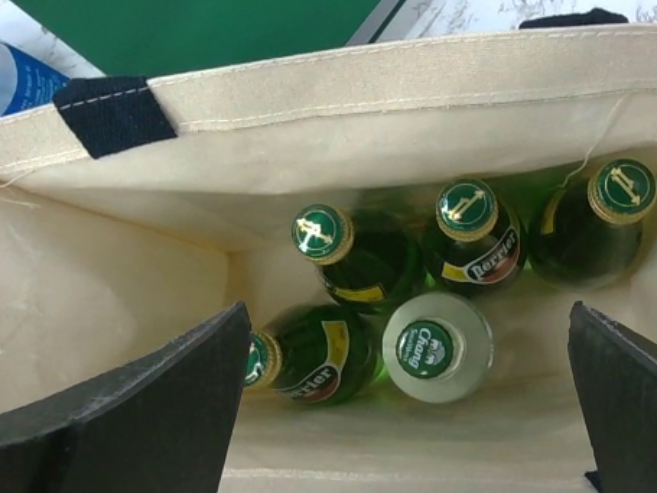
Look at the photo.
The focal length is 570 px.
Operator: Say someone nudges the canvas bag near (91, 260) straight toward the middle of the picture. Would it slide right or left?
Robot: right
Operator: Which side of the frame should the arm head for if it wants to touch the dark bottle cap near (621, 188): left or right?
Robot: right
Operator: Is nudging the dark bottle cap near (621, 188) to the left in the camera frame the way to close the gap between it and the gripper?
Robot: yes
